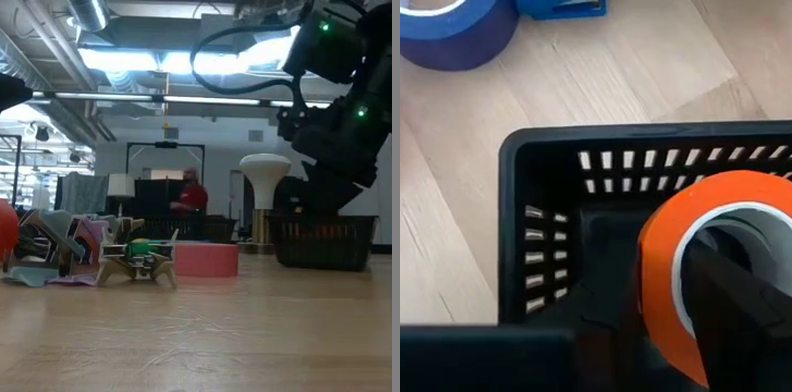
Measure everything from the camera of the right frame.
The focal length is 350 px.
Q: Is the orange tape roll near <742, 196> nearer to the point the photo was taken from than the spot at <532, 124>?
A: Yep.
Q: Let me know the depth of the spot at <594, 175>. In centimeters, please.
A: Roughly 11.4 cm from the viewpoint.
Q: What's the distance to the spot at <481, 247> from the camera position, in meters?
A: 0.149 m from the camera.
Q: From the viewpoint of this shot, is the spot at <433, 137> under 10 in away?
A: Yep.
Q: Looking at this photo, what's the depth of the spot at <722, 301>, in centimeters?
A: The camera is 7.3 cm from the spot at <722, 301>.
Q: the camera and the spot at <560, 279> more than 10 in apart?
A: Nope.
